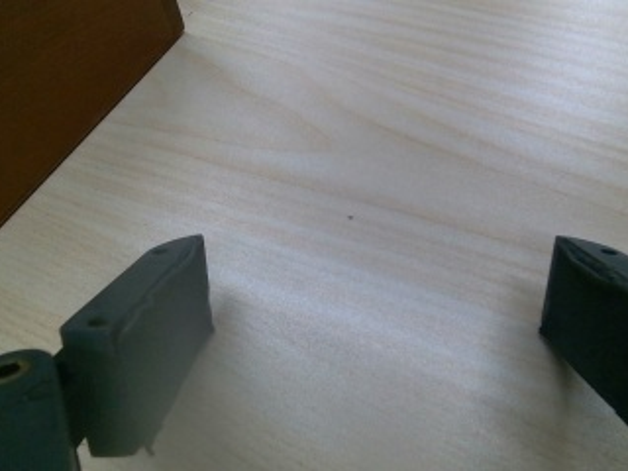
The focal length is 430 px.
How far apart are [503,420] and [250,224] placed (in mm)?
77

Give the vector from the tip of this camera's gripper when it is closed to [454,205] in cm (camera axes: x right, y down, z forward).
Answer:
(2.3, -1.5, 0.3)

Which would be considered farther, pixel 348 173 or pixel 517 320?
pixel 348 173

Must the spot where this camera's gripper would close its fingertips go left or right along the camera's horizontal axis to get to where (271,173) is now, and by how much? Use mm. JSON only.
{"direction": "left", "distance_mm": 27}

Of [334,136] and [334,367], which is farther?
[334,136]

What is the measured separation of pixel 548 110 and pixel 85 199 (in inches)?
5.57

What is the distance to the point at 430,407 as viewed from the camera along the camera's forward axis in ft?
0.298

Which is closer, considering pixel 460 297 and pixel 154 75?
pixel 460 297

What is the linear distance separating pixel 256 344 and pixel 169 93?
90 millimetres

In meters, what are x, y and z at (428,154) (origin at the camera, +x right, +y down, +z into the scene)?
(0.034, -0.024, 0.123)

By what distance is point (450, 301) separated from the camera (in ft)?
0.334

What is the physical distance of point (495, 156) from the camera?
0.122 meters

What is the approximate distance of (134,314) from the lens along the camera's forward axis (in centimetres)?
6.5

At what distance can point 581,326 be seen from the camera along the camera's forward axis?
74 millimetres

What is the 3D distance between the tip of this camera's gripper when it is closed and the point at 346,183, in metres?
0.024

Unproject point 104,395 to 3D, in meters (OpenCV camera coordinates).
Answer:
(-0.030, 0.023, 0.062)

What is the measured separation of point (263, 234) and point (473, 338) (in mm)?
59

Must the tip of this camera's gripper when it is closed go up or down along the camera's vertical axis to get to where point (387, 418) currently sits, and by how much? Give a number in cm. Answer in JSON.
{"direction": "down", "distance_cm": 3.3}

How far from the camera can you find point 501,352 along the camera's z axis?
0.312ft

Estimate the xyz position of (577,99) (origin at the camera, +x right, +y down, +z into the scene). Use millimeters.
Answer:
(84, -43, 130)

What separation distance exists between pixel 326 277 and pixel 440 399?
3.8cm

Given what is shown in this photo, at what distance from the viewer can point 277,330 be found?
102 millimetres

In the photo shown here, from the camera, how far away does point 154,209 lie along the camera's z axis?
0.398 feet

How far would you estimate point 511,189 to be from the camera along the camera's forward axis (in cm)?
11.6

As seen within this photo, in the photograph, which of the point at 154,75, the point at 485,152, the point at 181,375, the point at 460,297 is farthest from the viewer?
the point at 154,75

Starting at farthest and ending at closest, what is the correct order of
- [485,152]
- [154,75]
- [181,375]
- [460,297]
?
1. [154,75]
2. [485,152]
3. [460,297]
4. [181,375]

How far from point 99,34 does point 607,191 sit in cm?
15.6
